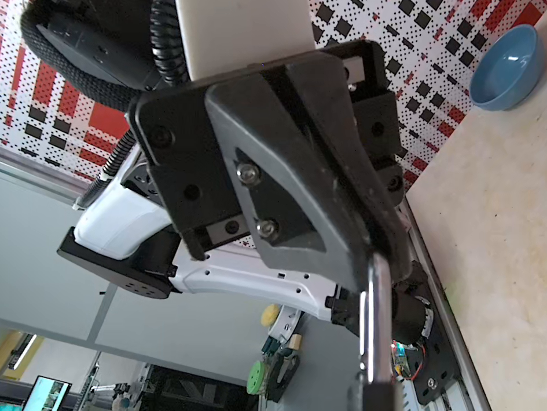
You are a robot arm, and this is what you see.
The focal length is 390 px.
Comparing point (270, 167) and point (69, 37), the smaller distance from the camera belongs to point (270, 167).
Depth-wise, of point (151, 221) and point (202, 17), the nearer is point (202, 17).
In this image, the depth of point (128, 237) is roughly 42.6 cm.
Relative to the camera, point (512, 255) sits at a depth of 40.5 cm.
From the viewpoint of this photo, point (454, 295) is 47.1 cm away.
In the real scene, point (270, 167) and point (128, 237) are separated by 33.8 cm, point to point.
